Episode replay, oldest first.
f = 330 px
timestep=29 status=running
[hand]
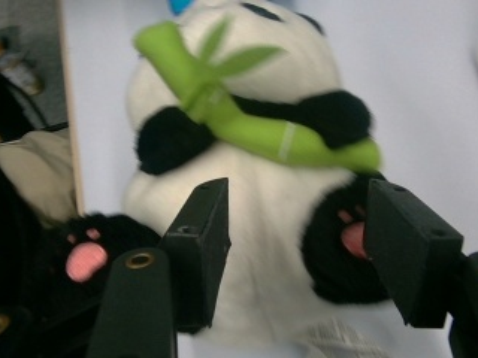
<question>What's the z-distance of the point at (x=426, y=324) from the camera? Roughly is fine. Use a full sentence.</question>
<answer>In camera coordinates, the point at (x=426, y=324) has a depth of 7 cm.</answer>
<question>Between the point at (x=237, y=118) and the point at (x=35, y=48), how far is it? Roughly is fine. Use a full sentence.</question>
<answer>Going straight from the point at (x=35, y=48) to the point at (x=237, y=118) covers 142 cm.</answer>
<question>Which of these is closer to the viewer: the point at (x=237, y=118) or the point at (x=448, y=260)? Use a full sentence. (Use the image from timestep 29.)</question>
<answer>Of the two, the point at (x=237, y=118) and the point at (x=448, y=260), the one nearest the camera is the point at (x=448, y=260).</answer>
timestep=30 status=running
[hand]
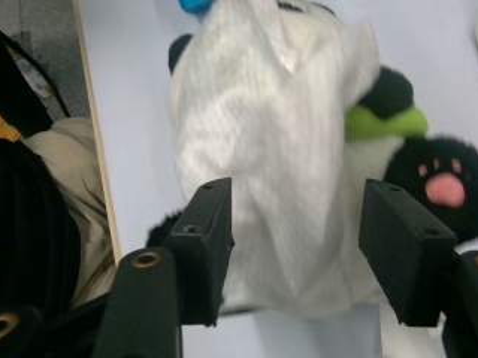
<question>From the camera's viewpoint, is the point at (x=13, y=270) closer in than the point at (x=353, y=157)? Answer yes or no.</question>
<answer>no</answer>
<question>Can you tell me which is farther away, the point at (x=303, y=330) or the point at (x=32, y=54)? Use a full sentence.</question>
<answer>In terms of distance to the camera, between the point at (x=303, y=330) and the point at (x=32, y=54) the larger belongs to the point at (x=32, y=54).</answer>
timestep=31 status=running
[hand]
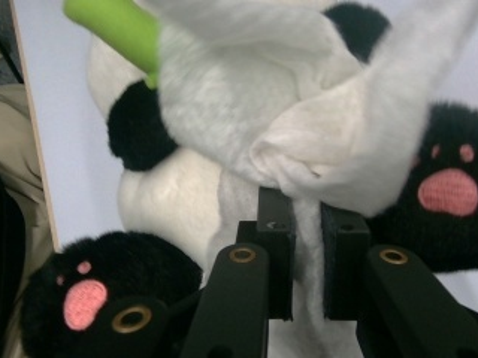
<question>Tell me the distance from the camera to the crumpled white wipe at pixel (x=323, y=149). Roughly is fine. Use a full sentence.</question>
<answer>Looking through the camera, the crumpled white wipe at pixel (x=323, y=149) is about 9 cm away.</answer>
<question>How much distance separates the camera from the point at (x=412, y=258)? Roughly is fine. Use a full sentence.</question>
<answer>From the look of it, the point at (x=412, y=258) is 7 cm from the camera.</answer>
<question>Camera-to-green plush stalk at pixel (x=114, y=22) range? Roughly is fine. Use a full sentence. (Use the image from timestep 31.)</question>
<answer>From the look of it, the green plush stalk at pixel (x=114, y=22) is 12 cm from the camera.</answer>
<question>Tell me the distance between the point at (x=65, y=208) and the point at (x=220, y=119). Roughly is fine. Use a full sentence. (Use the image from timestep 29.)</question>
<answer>Going straight from the point at (x=65, y=208) to the point at (x=220, y=119) covers 30 cm.</answer>
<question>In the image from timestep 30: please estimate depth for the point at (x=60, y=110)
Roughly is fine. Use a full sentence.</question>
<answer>The range from the camera to the point at (x=60, y=110) is 120 cm.</answer>
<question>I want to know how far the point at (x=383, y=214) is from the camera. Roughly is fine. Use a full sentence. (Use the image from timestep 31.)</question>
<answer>The point at (x=383, y=214) lies at roughly 8 cm from the camera.</answer>
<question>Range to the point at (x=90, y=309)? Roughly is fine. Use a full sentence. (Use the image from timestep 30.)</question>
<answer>The point at (x=90, y=309) is at a depth of 7 cm.</answer>
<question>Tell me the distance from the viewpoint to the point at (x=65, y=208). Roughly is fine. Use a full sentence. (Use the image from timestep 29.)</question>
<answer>In camera coordinates, the point at (x=65, y=208) has a depth of 39 cm.</answer>
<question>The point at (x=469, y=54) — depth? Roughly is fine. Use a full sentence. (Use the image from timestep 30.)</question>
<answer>Looking through the camera, the point at (x=469, y=54) is about 29 cm away.</answer>
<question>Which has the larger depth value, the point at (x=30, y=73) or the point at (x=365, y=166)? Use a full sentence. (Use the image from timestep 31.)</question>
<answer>Ranking the point at (x=30, y=73) and the point at (x=365, y=166) by depth, the farther comes out as the point at (x=30, y=73).</answer>
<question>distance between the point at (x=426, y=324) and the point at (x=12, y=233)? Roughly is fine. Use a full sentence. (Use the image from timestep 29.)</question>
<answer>The actual distance between the point at (x=426, y=324) and the point at (x=12, y=233) is close to 38 cm.</answer>
